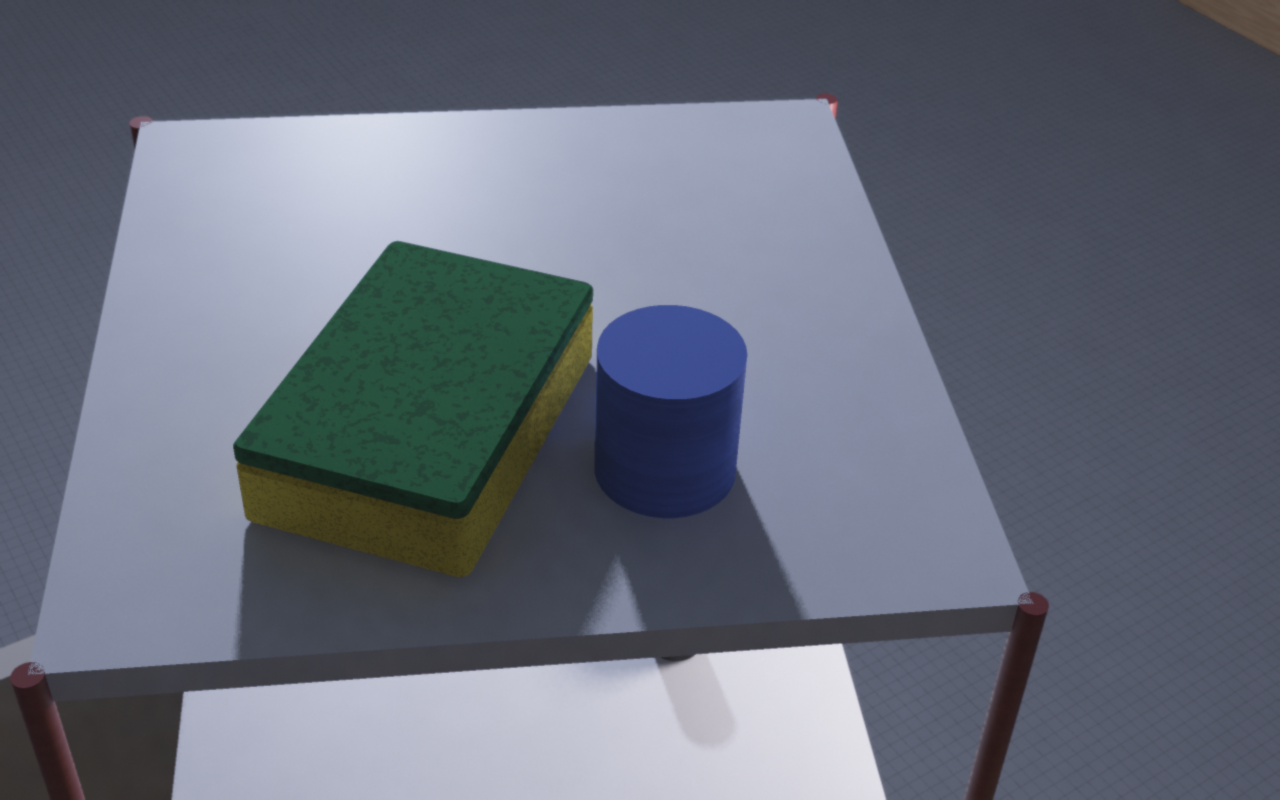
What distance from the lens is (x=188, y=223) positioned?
1.856ft

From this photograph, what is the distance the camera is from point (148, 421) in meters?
0.487

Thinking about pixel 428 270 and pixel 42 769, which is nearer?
pixel 42 769

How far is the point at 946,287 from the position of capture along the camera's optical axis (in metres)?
2.602

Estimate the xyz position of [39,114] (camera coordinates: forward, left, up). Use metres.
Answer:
(2.905, 1.067, 0.507)

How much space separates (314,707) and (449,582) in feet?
0.724

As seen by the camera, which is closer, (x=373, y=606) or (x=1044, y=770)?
(x=373, y=606)

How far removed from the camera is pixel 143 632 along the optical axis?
0.425 meters

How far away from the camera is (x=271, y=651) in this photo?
42.1 centimetres

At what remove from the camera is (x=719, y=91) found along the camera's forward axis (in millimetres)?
3048

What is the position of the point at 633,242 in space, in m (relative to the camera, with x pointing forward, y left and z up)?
(0.566, 0.002, 0.054)

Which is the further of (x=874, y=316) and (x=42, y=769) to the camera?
(x=874, y=316)

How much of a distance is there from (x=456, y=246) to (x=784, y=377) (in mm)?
127

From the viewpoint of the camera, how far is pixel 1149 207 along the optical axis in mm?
2798

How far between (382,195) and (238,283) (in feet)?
0.224

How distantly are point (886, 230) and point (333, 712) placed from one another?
7.173 feet

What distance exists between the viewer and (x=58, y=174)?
108.72 inches
